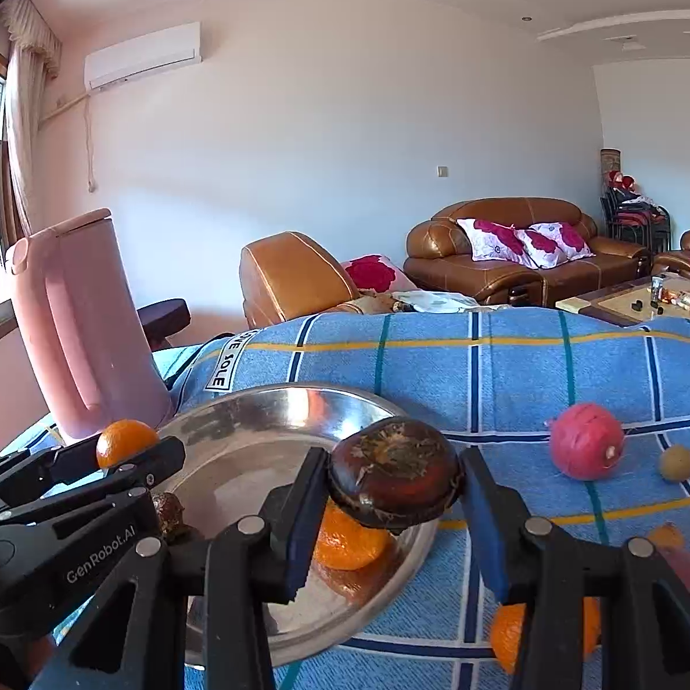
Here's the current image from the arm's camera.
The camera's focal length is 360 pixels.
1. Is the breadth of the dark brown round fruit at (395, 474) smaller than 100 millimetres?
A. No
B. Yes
B
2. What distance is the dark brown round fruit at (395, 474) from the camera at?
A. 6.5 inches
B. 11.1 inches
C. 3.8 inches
C
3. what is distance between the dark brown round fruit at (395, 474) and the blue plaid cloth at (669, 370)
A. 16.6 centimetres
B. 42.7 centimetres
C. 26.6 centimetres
C
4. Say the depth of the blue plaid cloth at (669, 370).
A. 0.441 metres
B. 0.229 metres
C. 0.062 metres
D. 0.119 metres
B
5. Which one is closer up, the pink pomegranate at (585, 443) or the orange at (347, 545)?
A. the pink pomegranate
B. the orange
B
